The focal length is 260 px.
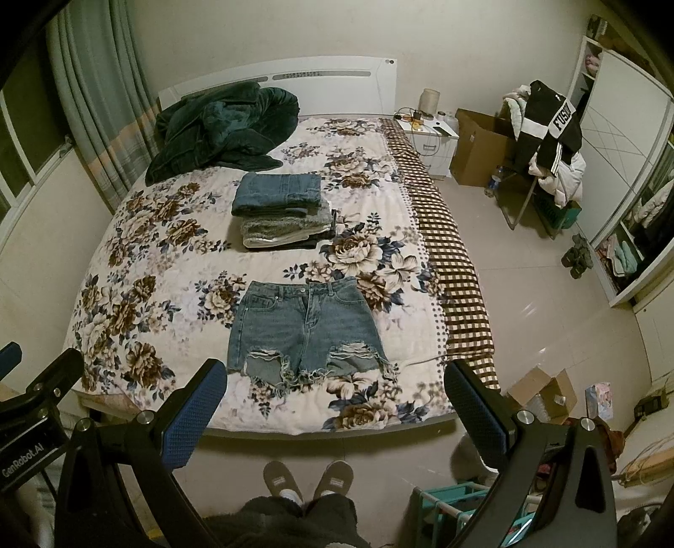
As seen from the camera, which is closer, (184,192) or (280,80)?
(184,192)

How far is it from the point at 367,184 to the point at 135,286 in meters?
1.223

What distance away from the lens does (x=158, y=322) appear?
2.755 ft

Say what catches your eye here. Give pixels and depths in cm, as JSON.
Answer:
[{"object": "nightstand", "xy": [430, 139], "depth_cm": 178.6}, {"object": "floor", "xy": [548, 295], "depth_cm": 154.3}, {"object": "cardboard box", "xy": [480, 146], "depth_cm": 176.3}]

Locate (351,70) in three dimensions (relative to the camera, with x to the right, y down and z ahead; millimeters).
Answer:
(133, -1728, 1549)

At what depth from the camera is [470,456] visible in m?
1.020

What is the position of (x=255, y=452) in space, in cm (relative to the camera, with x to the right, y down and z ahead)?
(-39.0, 81.8, 104.5)

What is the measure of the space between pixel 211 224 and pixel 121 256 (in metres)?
0.552

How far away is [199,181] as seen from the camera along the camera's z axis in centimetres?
128.3

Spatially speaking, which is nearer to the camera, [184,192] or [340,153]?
[184,192]

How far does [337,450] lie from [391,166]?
1.535 metres

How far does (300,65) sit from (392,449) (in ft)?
8.632

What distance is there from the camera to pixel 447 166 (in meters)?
2.037

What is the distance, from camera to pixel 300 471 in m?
1.009

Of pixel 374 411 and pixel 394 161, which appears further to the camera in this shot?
pixel 394 161

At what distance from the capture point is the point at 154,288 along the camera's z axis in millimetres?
912

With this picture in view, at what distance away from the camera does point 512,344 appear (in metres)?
1.351

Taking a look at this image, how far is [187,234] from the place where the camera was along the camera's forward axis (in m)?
1.067
